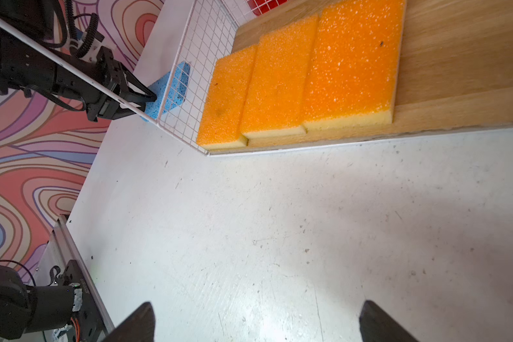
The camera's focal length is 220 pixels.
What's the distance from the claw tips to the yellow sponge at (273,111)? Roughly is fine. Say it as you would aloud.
Seventeen centimetres
